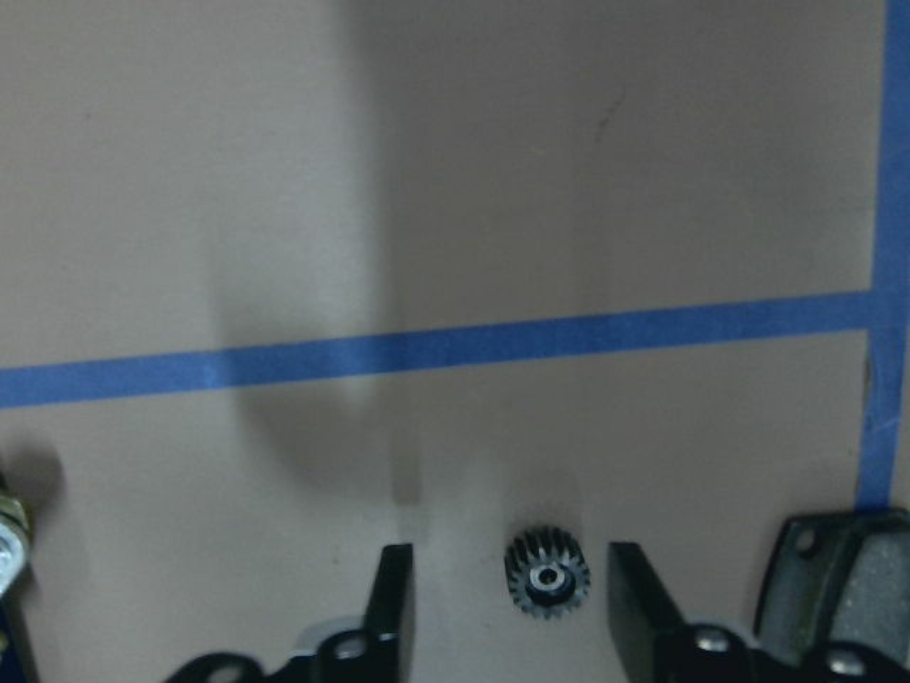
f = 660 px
Distance from the fingertips to the bearing gear at 548,575: 2cm.
